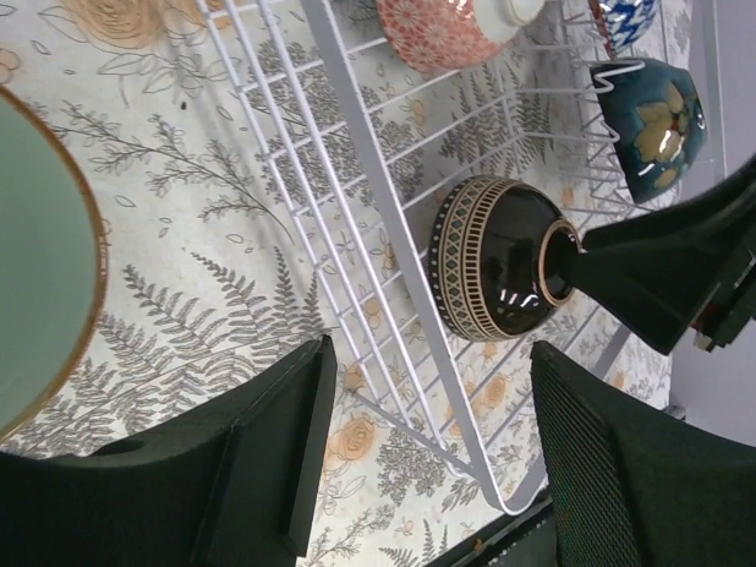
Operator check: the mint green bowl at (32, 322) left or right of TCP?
Left, judging by the image.
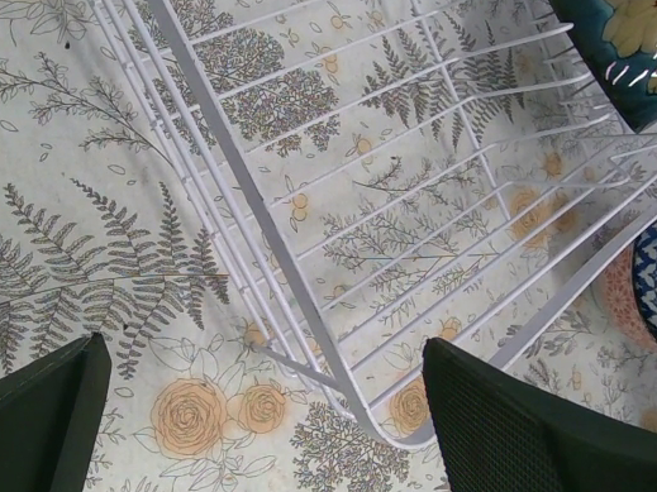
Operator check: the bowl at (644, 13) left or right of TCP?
Right, judging by the image.
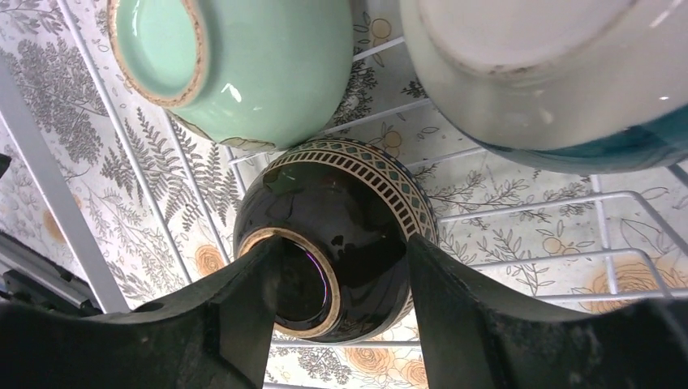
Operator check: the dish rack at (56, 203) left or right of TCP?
Left, judging by the image.
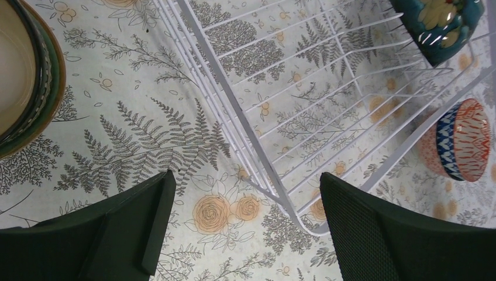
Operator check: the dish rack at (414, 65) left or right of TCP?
Right, judging by the image.
